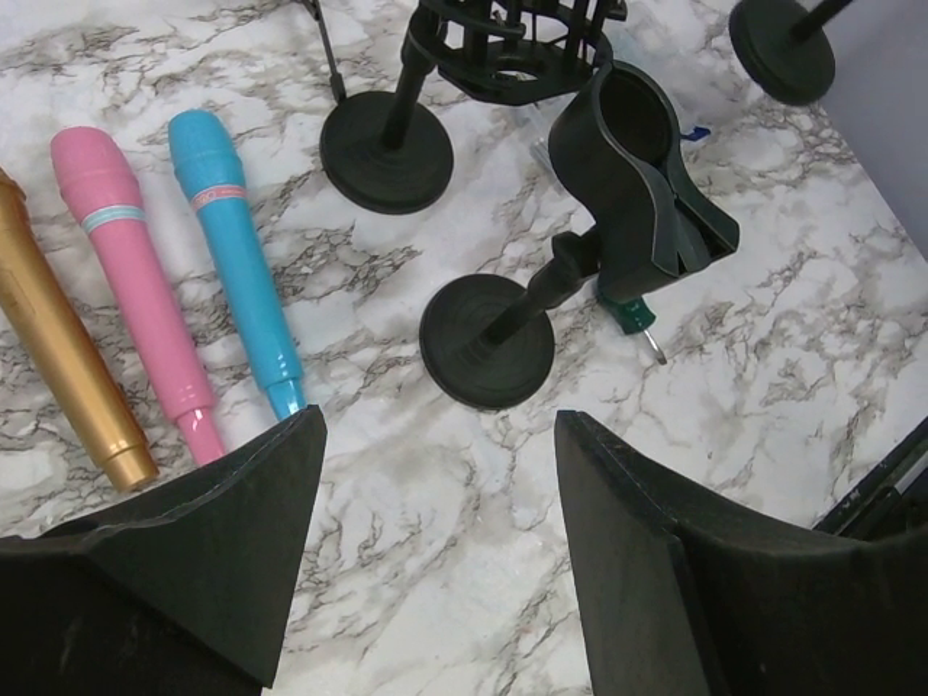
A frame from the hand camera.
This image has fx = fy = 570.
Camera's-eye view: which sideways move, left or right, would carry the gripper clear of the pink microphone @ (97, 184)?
Right.

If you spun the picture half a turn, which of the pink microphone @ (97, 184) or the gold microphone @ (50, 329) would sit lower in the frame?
The pink microphone.

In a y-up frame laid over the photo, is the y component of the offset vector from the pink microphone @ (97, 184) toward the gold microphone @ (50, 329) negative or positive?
Negative.

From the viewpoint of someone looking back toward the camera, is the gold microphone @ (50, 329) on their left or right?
Right.

